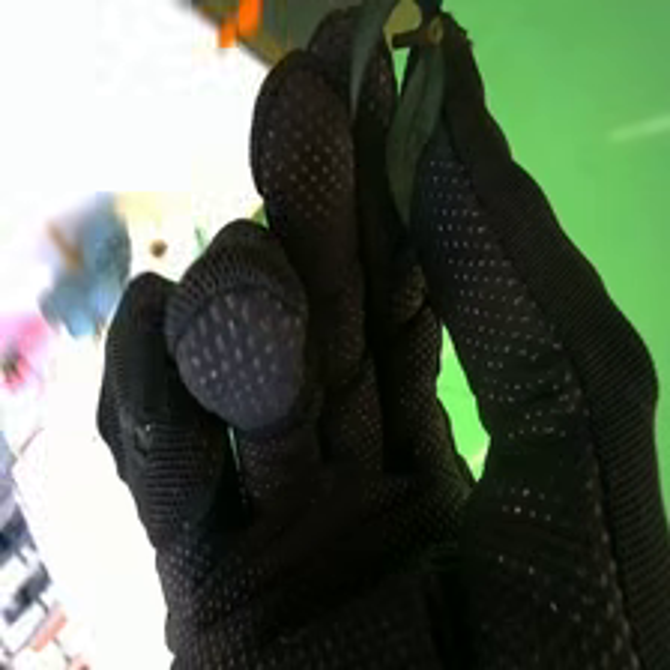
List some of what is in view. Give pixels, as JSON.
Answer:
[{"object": "leafy stem", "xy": [414, 133]}]

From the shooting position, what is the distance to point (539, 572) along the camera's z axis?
5.7 centimetres

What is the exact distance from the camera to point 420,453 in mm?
98

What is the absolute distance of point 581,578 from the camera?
0.054m
